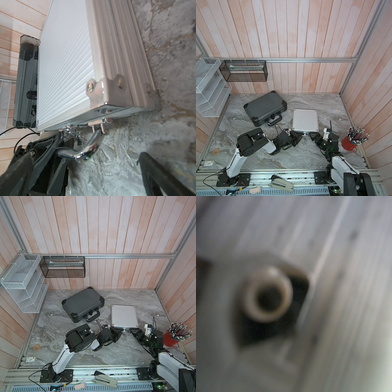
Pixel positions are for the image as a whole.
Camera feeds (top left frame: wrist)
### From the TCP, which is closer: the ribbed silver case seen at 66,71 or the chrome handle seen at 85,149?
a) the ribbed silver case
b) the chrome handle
b

